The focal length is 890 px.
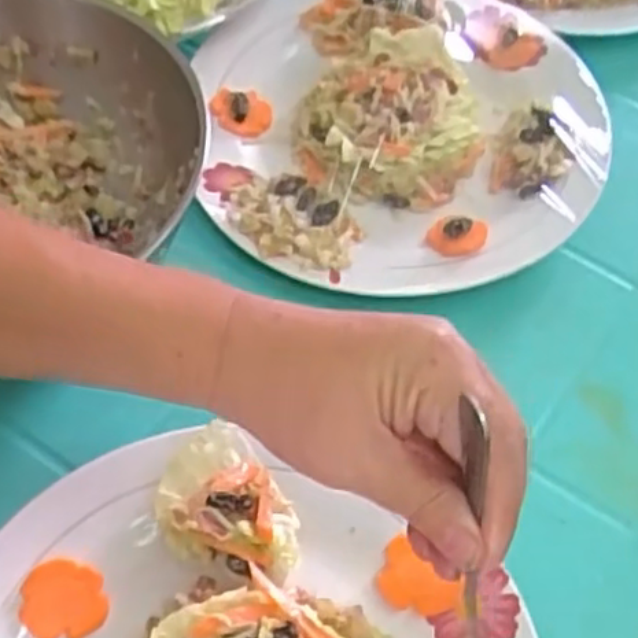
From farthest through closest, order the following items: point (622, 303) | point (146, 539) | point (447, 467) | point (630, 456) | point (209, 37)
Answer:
1. point (209, 37)
2. point (622, 303)
3. point (630, 456)
4. point (146, 539)
5. point (447, 467)

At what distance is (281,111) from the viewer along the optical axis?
55.9 centimetres

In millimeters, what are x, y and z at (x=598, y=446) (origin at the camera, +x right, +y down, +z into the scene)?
(145, 66, 453)

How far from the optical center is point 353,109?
531 millimetres

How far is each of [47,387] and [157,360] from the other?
193mm

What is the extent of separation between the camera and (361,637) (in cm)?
37.4

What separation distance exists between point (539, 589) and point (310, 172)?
266 millimetres

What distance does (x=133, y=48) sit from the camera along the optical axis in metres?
0.495

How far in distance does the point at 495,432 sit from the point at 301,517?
17.6 centimetres

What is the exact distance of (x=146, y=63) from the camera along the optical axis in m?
0.493

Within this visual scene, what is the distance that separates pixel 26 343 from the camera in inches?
11.14

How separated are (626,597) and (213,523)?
199mm

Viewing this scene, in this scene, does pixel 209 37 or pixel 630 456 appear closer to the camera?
pixel 630 456

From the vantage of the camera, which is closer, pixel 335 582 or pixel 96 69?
pixel 335 582

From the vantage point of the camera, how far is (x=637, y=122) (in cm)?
58.1

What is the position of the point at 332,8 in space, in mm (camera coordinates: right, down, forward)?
(9, -194, 587)

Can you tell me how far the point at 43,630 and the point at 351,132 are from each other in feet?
1.033

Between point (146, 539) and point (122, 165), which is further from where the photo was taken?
point (122, 165)

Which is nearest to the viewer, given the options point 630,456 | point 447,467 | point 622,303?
point 447,467

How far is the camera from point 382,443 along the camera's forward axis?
0.910 feet

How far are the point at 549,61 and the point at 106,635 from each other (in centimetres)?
42.5

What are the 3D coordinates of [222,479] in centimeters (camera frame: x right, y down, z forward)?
(-4.4, 7.4, 40.6)

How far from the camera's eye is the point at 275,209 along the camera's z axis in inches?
19.91
